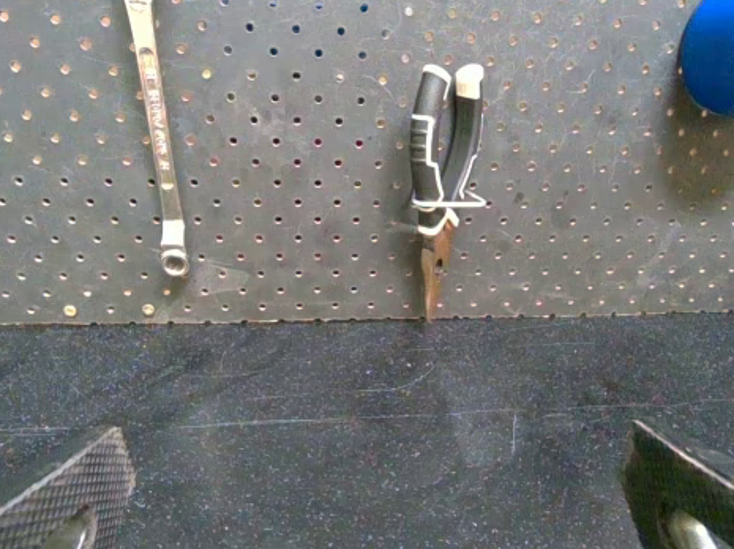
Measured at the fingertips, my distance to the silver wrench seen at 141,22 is 25.8 centimetres.
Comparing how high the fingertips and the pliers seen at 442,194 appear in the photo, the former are lower.
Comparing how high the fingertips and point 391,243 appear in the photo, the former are lower.
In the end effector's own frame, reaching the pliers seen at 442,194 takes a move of 3.2 centimetres to the right, 2.5 centimetres down and 22.8 centimetres forward.
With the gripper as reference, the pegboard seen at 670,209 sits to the right.
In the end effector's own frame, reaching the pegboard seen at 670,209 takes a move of 20.0 centimetres to the right, 5.1 centimetres down and 28.6 centimetres forward.
